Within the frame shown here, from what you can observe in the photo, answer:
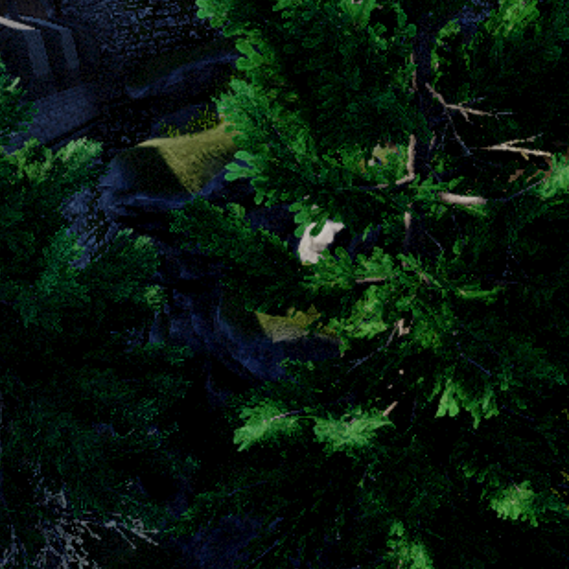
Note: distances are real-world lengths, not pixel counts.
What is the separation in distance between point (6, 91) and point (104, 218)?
17.0m

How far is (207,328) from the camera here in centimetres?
1597

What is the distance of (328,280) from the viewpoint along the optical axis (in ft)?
17.4

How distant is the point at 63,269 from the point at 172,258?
10165 mm

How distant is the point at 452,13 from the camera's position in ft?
14.5

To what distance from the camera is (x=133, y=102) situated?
2250 cm

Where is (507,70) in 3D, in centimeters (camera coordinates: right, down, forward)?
(169, -162, 452)

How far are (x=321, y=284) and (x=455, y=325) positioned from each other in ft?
4.70

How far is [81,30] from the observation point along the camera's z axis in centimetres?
2146

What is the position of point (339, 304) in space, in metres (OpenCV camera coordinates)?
(0.53, 0.20, 5.63)

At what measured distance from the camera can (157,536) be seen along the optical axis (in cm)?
1298

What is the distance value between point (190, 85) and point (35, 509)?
53.6 ft

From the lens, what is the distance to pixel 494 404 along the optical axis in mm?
3225

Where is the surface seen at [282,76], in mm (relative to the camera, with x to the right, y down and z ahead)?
(-13, -1382, 3956)

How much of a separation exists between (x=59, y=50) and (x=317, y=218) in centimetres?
1780

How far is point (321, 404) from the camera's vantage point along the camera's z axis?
4872 mm

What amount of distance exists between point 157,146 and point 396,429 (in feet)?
43.7

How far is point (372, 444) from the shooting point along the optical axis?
12.1 feet
